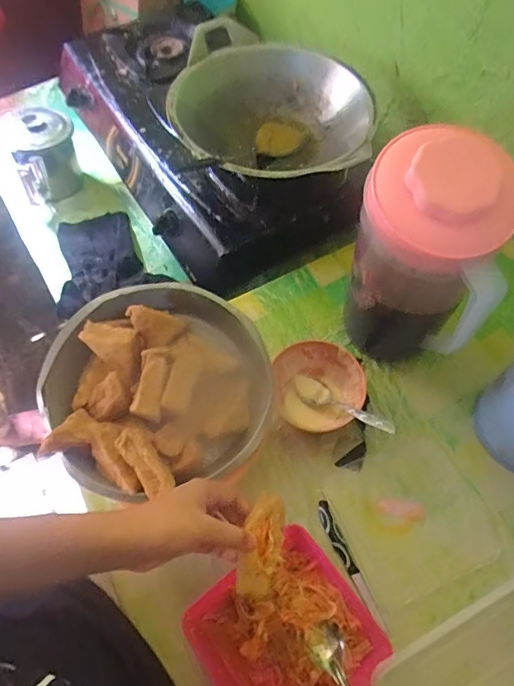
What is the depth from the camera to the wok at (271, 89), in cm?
80.2
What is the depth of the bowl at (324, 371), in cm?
63.0
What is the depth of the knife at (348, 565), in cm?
54.8
